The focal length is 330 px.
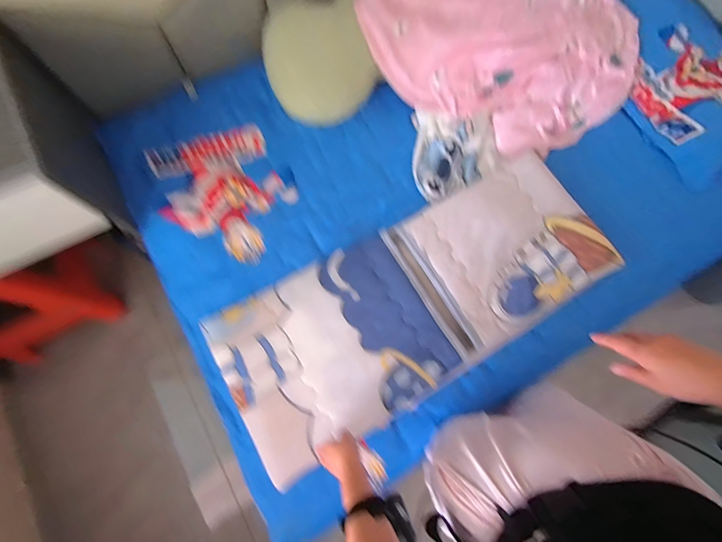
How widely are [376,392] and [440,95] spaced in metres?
0.765

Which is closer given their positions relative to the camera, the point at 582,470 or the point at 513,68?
the point at 582,470

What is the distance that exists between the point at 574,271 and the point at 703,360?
1.527 ft

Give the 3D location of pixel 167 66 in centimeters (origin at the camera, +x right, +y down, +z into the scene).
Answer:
(-50.8, -53.7, 85.9)

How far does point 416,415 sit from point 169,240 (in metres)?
0.695

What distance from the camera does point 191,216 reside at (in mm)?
799

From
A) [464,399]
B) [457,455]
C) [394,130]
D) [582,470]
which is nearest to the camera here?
[582,470]

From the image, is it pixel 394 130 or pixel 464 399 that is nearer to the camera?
pixel 464 399

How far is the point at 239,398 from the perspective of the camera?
680 mm

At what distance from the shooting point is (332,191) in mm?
864

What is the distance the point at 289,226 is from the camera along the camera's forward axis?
2.743 feet

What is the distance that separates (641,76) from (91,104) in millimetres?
1421

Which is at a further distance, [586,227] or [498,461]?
[586,227]

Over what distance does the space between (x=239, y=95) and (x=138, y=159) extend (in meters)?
0.314

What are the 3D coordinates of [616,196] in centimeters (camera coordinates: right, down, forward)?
(75.7, -22.1, 97.0)

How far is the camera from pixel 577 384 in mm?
749

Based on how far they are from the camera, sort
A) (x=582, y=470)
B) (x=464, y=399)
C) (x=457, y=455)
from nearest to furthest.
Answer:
(x=582, y=470) < (x=457, y=455) < (x=464, y=399)

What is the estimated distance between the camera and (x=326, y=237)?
824 mm

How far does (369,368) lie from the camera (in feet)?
2.294

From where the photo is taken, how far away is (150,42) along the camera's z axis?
32.13 inches

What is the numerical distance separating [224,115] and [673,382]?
1.055 m

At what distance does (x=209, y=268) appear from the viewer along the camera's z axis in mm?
786

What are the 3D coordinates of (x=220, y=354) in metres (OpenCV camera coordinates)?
(-0.303, 0.180, 0.704)
